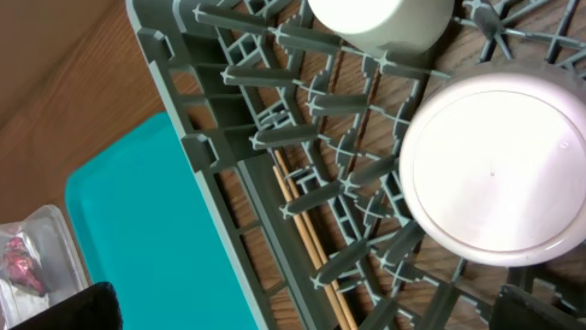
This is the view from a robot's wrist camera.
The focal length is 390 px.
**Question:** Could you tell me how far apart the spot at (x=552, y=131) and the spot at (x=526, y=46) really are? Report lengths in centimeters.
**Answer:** 10 centimeters

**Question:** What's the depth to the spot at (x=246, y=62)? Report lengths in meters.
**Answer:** 0.37 meters

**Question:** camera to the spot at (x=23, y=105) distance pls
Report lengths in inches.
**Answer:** 26 inches

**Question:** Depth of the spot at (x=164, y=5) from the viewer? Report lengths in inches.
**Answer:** 13 inches

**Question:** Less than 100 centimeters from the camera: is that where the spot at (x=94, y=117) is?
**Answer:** Yes

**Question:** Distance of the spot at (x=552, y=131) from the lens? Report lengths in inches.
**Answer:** 7 inches

